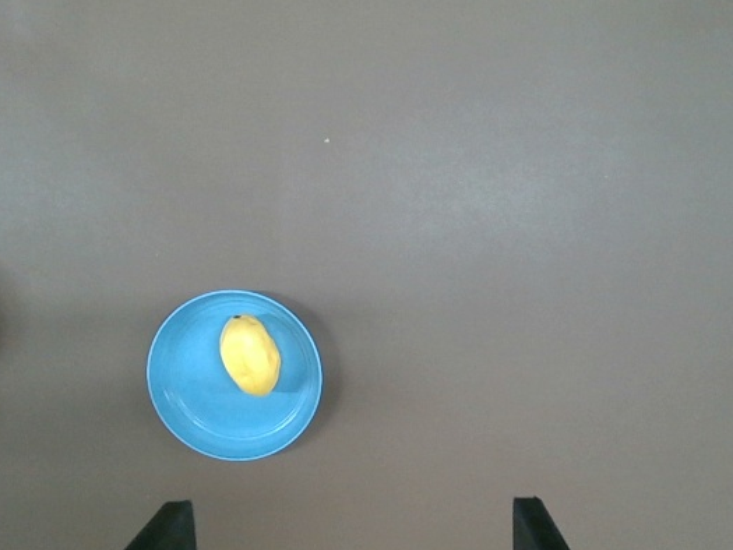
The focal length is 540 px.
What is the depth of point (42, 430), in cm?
64.1
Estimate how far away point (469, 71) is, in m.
0.587
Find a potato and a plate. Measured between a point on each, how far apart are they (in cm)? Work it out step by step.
Potato: pixel (249, 355), depth ≈ 55.7 cm
Plate: pixel (184, 394), depth ≈ 62.7 cm
Gap across the image ≈ 10.7 cm
Depth gap = 62.7 - 55.7 = 7.0 cm
Straight-line distance = √(gap across the image² + depth gap²) = √(10.7² + 7.0²) = 12.8 cm
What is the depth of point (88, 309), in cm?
62.2
